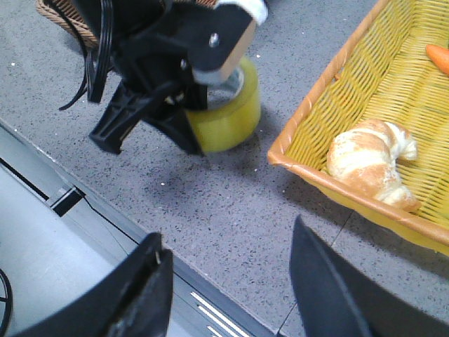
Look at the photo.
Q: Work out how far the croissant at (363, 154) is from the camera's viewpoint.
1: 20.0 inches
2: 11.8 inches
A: 2
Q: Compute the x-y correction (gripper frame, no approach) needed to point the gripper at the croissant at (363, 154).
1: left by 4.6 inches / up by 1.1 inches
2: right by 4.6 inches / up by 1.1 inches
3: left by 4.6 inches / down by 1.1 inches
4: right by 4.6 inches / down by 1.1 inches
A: 4
